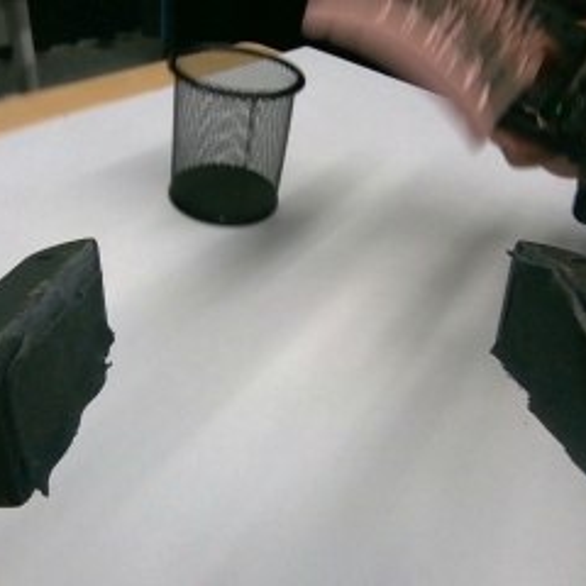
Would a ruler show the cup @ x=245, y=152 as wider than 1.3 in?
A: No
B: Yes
B: Yes

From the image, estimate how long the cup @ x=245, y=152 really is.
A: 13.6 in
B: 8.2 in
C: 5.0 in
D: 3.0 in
C: 5.0 in

